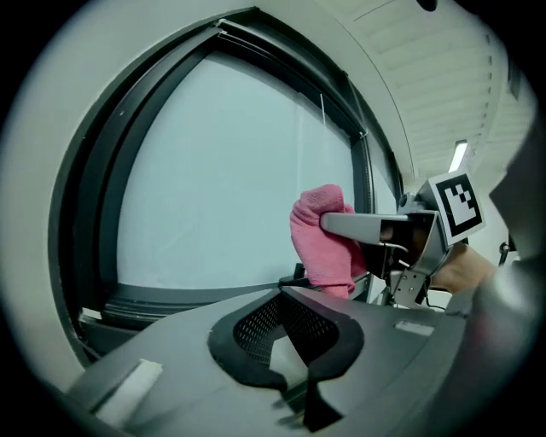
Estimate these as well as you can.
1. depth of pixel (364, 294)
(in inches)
17.9
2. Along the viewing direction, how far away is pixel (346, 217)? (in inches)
5.5
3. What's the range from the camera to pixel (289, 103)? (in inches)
14.7
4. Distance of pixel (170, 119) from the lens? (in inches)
7.4
